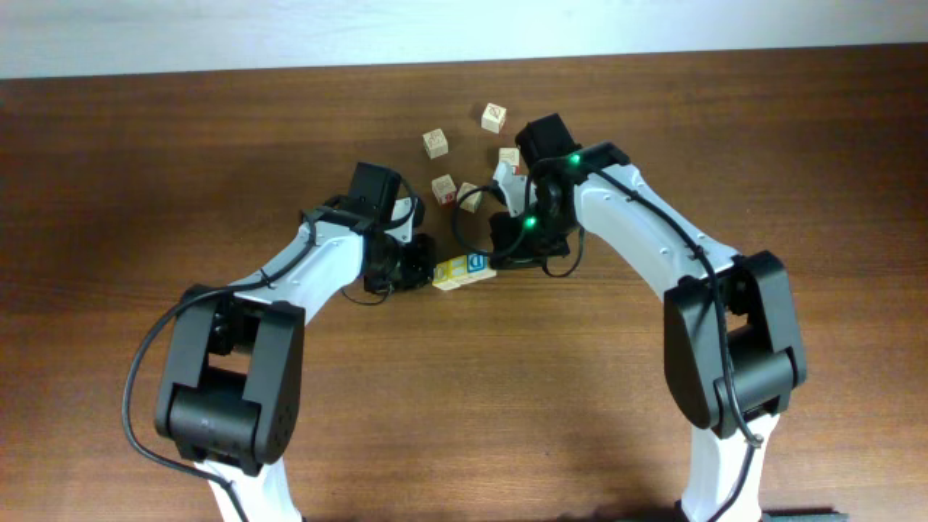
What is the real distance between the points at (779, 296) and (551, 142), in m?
0.316
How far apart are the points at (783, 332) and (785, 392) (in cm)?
5.3
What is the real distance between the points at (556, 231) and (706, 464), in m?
0.300
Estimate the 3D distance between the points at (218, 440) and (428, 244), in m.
0.410
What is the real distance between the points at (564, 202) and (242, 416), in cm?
37.2
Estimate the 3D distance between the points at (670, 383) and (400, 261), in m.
0.377
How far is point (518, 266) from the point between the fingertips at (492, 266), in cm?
9.1
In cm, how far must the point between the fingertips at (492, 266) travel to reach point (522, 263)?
9.8
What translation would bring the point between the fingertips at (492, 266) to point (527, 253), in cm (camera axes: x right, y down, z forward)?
3.9, -1.7, -9.4
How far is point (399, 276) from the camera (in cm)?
83.4
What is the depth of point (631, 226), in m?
0.582
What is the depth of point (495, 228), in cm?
80.7
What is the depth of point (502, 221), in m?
0.812
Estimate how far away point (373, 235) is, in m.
0.701
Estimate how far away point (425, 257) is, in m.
0.845
